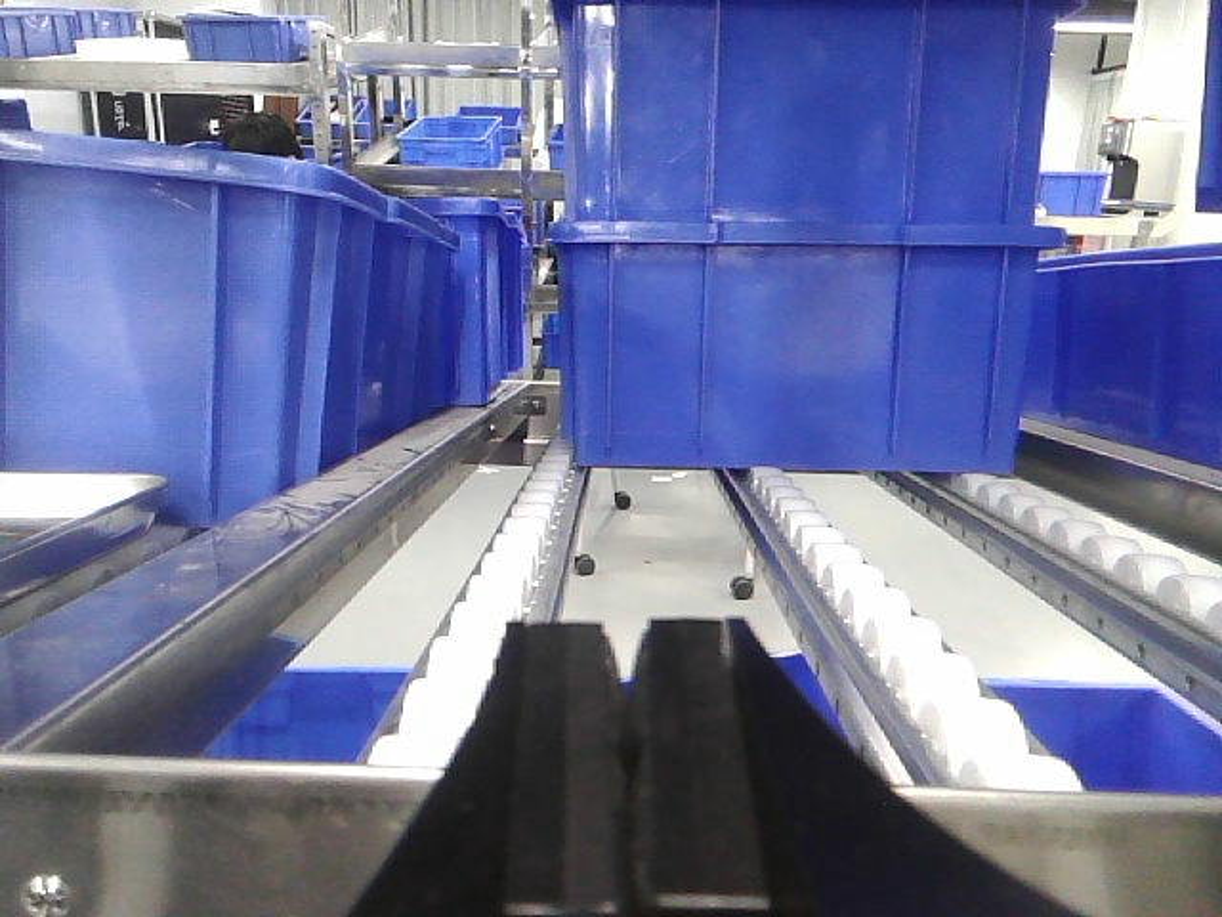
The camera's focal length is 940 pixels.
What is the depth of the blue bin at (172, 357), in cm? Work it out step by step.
Real size ≈ 14.5 cm
Edge pixels: (160, 473), (195, 150)
Size in pixels = √((195 − 160)² + (473 − 150)²) = 325 px
Depth = focal length × real size ÷ size in pixels = 940 × 14.5 ÷ 325 = 41.9 cm
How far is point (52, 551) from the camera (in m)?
0.358
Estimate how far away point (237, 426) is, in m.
0.442
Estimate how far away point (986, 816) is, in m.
0.184
